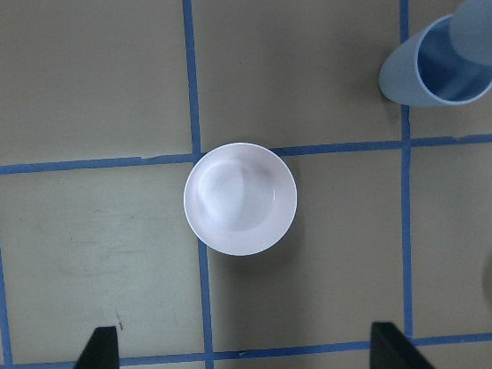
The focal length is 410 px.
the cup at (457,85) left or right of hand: right
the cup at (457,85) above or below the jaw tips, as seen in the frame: above
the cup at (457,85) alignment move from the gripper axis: right by 23 centimetres; up by 13 centimetres
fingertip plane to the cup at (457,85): 27 centimetres
